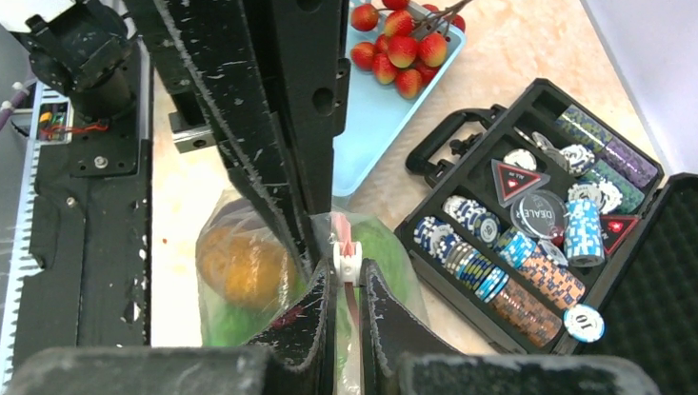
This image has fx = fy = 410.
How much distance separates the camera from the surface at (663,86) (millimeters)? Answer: around 617 millimeters
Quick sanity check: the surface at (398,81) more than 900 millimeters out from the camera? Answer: no
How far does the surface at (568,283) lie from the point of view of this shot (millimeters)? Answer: around 422 millimeters
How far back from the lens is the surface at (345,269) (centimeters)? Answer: around 13.3 centimeters
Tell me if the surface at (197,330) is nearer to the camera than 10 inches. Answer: no
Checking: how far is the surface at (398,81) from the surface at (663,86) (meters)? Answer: around 0.422 meters
